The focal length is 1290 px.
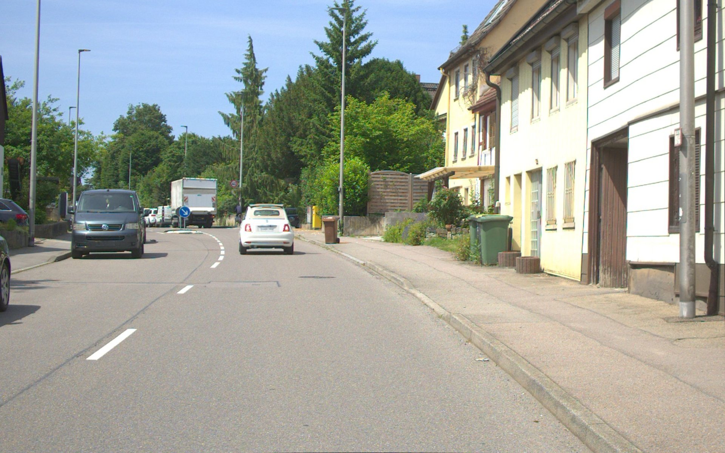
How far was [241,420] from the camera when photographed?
9.07 m

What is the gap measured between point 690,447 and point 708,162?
7.68m

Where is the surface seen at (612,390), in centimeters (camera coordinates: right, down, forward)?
(188, 125, 964)

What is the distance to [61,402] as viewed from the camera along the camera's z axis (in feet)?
32.1

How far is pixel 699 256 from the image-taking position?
14.4m

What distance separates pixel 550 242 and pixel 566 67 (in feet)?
11.9

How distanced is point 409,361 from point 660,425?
14.8 feet

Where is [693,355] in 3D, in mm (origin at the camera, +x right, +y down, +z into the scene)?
(2994, 1190, 11615)

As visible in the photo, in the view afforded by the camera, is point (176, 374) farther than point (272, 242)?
No

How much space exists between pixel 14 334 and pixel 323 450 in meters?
7.42

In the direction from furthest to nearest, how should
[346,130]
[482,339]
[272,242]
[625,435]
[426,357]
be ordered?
[346,130] > [272,242] > [482,339] > [426,357] > [625,435]

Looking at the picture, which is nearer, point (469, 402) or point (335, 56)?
point (469, 402)

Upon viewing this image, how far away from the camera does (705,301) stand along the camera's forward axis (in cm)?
1527

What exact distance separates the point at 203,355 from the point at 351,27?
60.9 meters

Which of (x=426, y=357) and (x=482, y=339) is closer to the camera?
(x=426, y=357)

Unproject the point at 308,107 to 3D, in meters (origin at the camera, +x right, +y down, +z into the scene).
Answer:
(-2.95, -6.53, 74.11)

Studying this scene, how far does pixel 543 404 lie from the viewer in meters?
9.90

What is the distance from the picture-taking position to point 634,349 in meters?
12.2

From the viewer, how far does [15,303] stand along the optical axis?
17215 millimetres

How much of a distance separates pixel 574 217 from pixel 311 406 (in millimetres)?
14646

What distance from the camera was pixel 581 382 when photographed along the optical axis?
1011 cm

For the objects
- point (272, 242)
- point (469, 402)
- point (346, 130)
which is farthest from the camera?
point (346, 130)

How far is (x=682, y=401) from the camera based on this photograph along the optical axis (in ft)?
29.8
